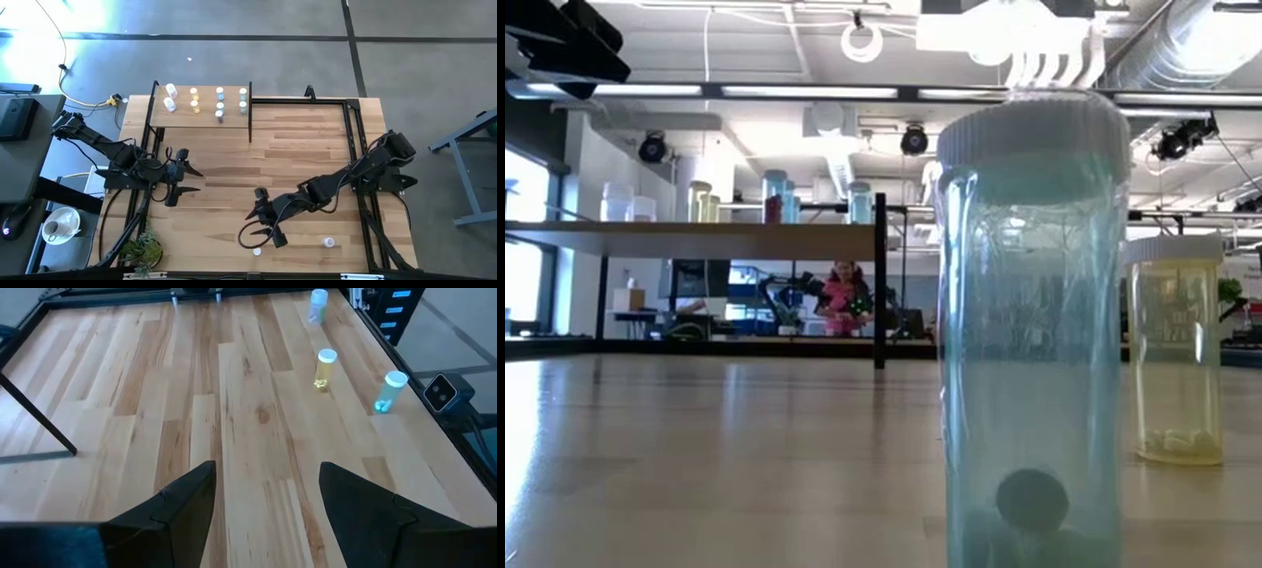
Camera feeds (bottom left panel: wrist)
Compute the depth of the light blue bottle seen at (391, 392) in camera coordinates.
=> Estimated at 35.2 cm.
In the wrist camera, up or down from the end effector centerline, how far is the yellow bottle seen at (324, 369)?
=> Estimate: 1.0 cm up.
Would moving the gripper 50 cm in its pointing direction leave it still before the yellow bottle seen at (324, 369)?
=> No
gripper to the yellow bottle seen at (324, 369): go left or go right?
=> Right!
